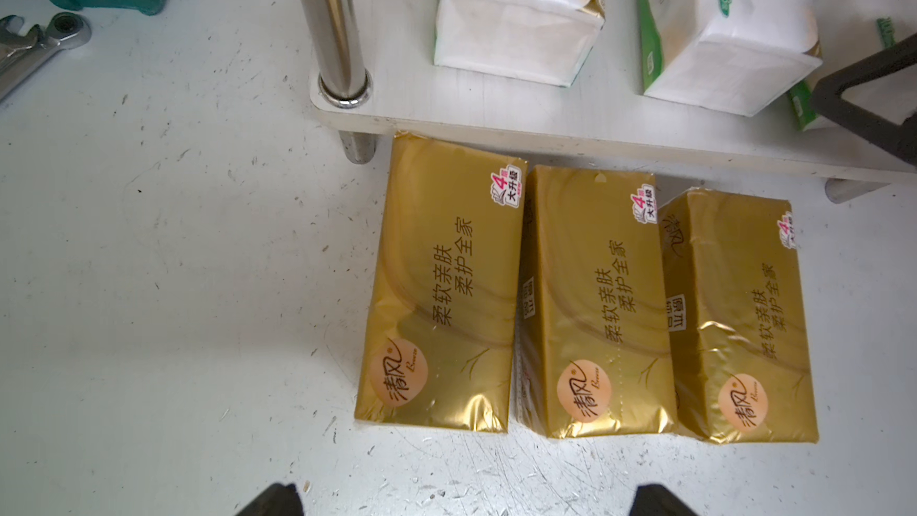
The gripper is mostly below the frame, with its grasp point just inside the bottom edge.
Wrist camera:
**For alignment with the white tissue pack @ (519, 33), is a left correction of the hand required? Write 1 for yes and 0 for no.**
0

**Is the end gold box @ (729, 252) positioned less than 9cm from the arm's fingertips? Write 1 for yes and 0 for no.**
0

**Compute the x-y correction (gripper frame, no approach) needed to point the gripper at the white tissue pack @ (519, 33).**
Move the gripper 3.0cm right and 12.5cm up.

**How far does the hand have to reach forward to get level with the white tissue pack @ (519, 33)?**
Around 17.7cm forward.

